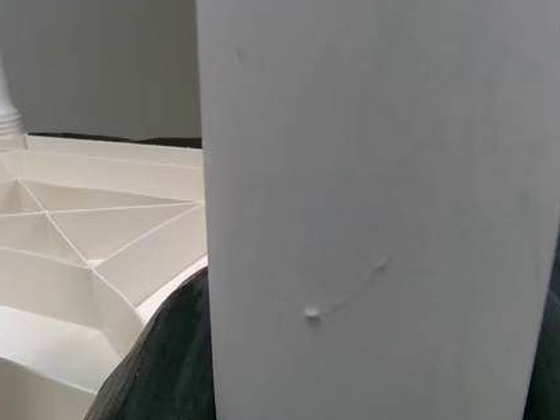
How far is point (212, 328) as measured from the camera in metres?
0.062

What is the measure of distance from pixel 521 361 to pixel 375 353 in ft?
0.056

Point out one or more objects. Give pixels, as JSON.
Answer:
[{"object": "leg", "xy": [386, 216]}]

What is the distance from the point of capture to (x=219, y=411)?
0.060 meters

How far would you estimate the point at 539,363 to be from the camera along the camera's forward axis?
59 mm

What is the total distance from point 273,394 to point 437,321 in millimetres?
19

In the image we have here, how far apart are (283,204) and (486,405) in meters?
0.030

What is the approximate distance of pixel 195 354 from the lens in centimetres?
6.4

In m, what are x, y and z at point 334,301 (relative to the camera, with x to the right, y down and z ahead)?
(0.006, 0.009, 0.053)

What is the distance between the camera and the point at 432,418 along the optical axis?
5.4cm

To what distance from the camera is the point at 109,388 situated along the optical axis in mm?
63

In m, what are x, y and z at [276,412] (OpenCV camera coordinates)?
(0.000, 0.022, 0.056)

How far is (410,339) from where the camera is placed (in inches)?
2.07

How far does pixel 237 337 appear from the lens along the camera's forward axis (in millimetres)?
57
